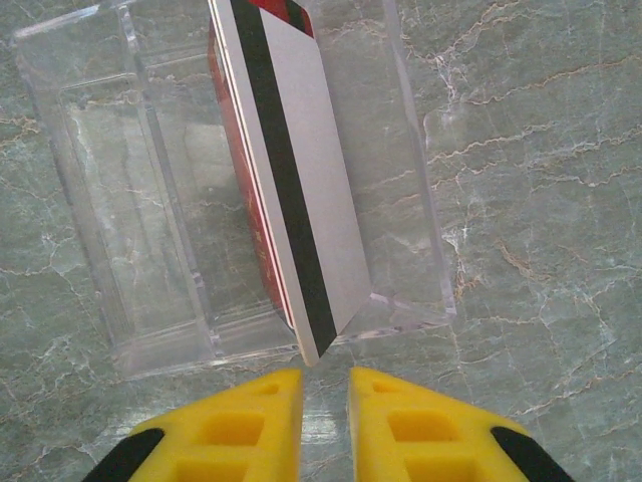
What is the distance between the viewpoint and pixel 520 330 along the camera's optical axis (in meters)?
0.17

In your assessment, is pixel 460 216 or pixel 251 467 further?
pixel 460 216

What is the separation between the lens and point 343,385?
0.565 ft

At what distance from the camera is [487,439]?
2.38 inches

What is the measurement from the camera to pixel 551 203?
0.17 metres

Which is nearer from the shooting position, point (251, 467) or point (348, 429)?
point (251, 467)

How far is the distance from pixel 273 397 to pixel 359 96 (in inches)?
4.83

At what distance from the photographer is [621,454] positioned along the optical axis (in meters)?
0.19

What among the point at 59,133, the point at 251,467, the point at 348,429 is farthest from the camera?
the point at 348,429

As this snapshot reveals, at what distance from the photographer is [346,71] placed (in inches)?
6.16

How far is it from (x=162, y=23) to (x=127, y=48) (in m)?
0.02

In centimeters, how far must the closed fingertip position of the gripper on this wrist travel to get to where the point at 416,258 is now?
8.8

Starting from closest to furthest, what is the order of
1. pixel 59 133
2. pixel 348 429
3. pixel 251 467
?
pixel 251 467 → pixel 59 133 → pixel 348 429

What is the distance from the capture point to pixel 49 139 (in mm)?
151

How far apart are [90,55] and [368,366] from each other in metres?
0.17

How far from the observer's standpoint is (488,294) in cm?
17.2

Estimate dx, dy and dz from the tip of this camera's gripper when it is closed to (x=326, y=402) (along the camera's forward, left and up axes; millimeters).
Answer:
(79, 0, -37)

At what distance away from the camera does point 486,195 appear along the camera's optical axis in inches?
6.56

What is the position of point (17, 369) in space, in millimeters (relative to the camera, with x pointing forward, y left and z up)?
(161, 127, -54)

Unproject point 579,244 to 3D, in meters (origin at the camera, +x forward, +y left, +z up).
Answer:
(0.172, -0.113, -0.003)

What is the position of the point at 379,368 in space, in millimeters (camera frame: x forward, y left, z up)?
(173, -24, -57)

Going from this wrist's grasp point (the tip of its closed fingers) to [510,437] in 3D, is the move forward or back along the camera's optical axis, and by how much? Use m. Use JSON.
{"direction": "back", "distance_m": 0.032}

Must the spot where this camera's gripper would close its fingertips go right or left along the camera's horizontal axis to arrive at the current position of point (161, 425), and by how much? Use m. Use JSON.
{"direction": "left", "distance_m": 0.028}

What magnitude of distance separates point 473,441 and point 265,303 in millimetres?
115

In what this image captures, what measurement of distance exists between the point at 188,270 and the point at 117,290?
0.098 ft

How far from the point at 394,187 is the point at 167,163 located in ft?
0.30
